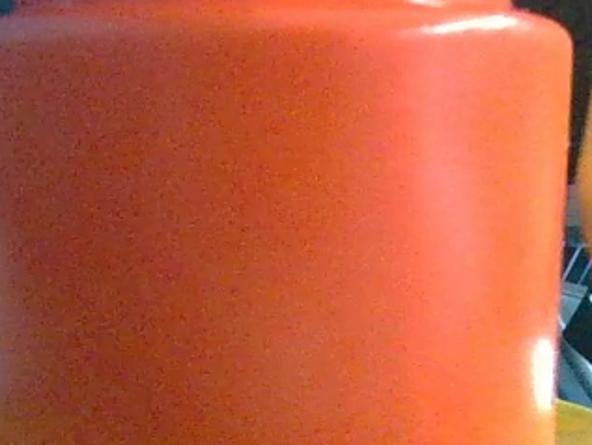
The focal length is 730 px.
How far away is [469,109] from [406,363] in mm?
18

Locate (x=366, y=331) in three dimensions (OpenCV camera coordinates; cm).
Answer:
(0.5, 0.7, 5.0)

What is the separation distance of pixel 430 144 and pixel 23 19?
0.097 ft

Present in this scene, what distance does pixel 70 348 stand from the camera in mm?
51

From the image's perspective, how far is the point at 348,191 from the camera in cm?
4.7

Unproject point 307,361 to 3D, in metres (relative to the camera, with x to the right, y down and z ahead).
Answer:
(0.001, 0.009, 0.049)

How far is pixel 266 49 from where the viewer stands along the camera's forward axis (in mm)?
44

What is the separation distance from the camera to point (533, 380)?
0.195 ft

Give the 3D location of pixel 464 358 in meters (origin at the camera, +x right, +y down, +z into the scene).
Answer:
(0.012, 0.009, 0.053)

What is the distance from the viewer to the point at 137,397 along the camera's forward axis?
50mm

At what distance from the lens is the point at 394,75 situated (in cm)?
4.6

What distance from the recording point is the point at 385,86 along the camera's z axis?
46mm

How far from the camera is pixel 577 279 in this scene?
751 mm

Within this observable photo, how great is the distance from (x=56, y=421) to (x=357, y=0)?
1.44 inches

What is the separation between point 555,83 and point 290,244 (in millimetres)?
24

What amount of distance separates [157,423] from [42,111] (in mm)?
23

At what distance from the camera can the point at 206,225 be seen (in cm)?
4.7
